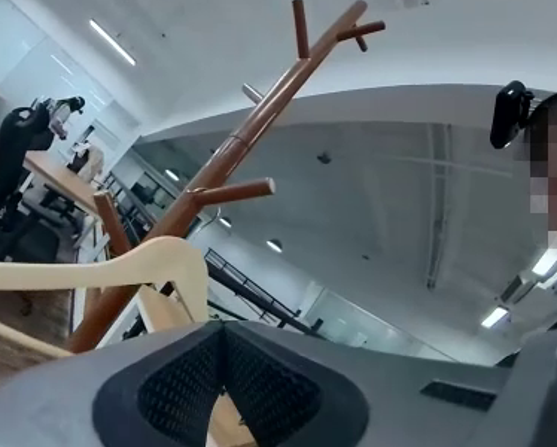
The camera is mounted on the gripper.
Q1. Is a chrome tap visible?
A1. no

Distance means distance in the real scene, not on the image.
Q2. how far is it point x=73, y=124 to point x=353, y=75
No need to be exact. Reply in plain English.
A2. Measured point to point, point x=73, y=124 and point x=353, y=75 are 5.0 m apart.

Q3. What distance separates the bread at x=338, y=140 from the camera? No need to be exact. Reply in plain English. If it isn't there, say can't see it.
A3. can't see it

